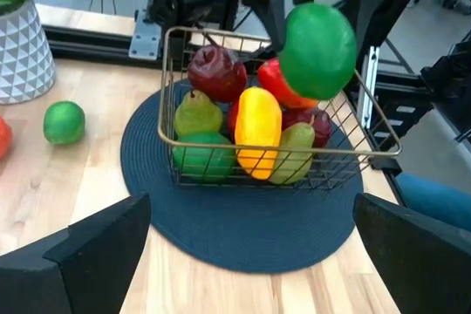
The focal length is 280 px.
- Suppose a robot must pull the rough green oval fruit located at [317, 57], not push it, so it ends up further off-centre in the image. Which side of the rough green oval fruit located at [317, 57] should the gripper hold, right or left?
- Right.
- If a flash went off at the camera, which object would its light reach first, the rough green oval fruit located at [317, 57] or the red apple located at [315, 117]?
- The rough green oval fruit.
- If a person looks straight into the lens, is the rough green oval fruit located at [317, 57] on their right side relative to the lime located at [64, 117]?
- No.
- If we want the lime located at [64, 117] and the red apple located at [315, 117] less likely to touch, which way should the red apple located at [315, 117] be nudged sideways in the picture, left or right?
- Right.
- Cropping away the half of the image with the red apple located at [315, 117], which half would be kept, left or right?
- Left.
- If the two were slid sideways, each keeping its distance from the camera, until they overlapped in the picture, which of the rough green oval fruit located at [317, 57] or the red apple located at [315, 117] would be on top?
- The rough green oval fruit.
